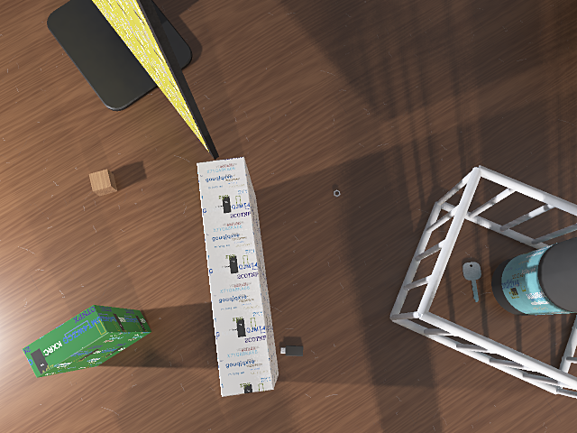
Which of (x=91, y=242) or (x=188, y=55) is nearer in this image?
(x=91, y=242)

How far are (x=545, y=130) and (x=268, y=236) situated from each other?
1.571 feet

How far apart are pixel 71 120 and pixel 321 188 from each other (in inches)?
16.67

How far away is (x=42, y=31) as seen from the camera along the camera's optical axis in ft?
2.937

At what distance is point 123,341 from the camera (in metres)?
0.720

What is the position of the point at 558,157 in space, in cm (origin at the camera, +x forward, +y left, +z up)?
(83.8, -43.0, 9.4)

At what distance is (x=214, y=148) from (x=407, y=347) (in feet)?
1.328

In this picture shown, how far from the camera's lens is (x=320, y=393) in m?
0.768

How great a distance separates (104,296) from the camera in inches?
31.52

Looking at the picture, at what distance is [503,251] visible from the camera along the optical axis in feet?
2.651

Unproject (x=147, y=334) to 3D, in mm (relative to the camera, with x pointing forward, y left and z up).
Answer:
(784, 210, -175)

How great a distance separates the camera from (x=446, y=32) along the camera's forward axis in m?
0.886

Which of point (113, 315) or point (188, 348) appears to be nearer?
point (113, 315)

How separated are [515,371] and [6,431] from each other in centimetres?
74.0

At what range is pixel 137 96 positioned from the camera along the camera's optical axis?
85.8cm

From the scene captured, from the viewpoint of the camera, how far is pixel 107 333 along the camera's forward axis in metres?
0.605

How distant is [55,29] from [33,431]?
2.093 feet

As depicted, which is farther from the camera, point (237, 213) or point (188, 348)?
point (188, 348)

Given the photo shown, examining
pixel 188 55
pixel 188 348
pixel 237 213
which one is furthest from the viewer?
pixel 188 55

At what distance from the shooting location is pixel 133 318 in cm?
73.7

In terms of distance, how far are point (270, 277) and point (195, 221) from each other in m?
0.148

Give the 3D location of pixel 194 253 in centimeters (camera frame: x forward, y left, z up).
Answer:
(81.3, 14.6, -5.6)

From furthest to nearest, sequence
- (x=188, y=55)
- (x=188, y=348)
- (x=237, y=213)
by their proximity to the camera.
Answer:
(x=188, y=55) > (x=188, y=348) > (x=237, y=213)
